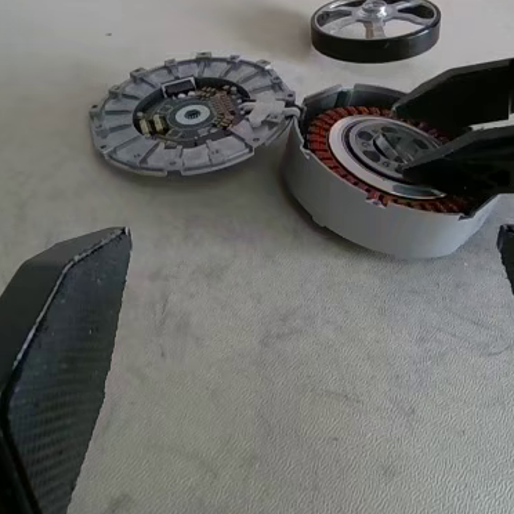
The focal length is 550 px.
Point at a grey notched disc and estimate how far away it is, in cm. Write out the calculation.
Location: (176, 120)
Edge pixels: (93, 136), (293, 93)
Size in the image = √((293 − 93)² + (136 − 93)²) = 205 px
Real size ≈ 8.9 cm
Depth = focal length × real size ÷ size in the image = 550 × 8.9 ÷ 205 = 23.9 cm
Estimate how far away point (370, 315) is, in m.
0.189
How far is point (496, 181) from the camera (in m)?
0.201
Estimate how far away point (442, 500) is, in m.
0.143
